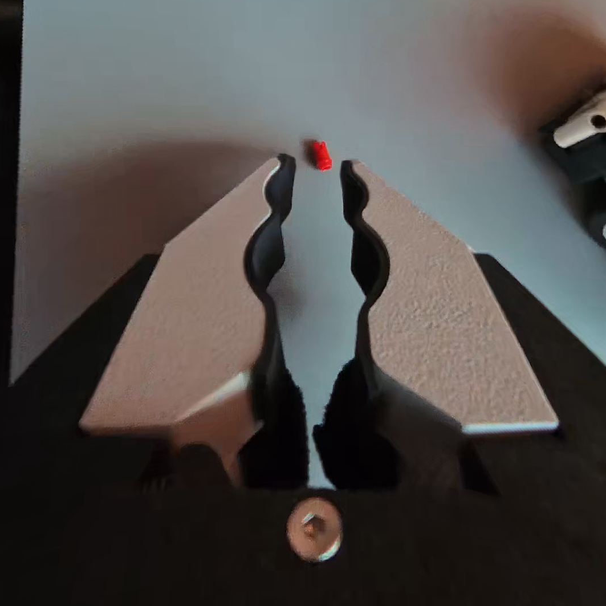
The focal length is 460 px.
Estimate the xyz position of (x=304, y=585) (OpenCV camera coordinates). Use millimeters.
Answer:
(0, 27, 52)

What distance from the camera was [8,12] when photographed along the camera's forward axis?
30.0 cm

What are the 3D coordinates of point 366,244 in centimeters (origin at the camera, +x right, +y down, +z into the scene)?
(1.4, -1.4, 10.0)

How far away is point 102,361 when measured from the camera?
77mm

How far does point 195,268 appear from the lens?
0.304 ft

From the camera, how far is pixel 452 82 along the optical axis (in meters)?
0.167

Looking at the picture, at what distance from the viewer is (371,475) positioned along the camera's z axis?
159 millimetres

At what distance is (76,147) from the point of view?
0.494 feet

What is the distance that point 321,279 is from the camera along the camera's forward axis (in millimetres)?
162

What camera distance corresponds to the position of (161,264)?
9.4 cm

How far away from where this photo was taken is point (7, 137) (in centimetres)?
17.9

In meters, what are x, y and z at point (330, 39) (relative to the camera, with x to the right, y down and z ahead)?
(0.011, -0.102, 0.160)
